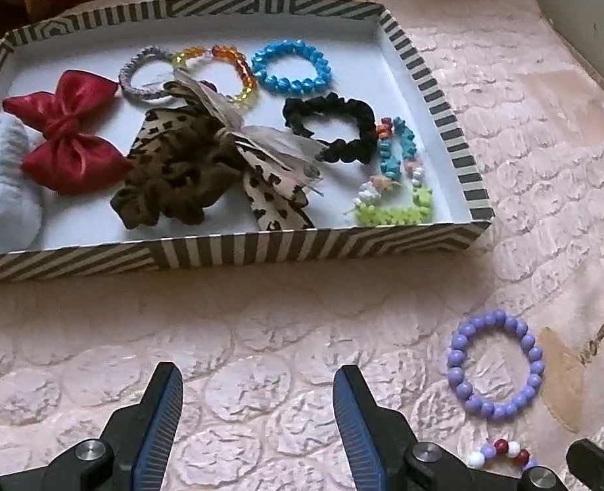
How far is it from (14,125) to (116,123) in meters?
0.07

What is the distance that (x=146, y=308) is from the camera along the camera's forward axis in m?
0.19

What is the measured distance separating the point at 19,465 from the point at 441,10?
0.54 meters

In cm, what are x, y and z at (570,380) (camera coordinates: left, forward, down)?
(-17.4, 20.6, 8.0)

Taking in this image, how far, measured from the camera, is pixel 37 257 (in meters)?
0.16

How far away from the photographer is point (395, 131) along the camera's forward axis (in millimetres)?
266

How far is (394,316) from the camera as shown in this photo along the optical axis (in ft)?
0.69

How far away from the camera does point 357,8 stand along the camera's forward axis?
304 millimetres

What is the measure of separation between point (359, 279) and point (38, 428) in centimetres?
18.7

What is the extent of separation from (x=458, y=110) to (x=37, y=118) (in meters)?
0.31

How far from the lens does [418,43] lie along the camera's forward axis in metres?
0.34

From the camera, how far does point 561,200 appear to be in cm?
27.9

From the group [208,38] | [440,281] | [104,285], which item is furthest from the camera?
[208,38]

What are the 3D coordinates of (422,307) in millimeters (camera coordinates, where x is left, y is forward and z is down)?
(-67, 215, 33)

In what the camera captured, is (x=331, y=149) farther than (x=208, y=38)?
No

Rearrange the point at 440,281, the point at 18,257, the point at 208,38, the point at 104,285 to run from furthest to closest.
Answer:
1. the point at 208,38
2. the point at 440,281
3. the point at 104,285
4. the point at 18,257

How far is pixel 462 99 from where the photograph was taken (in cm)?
30.9

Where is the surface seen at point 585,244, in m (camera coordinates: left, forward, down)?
(-0.224, 0.262, -0.006)

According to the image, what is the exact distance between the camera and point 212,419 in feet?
0.56

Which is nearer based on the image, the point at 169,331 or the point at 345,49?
the point at 169,331

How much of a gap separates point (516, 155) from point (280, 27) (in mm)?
218

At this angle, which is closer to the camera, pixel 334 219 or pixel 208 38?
pixel 334 219

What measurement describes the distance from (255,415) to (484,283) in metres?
0.15
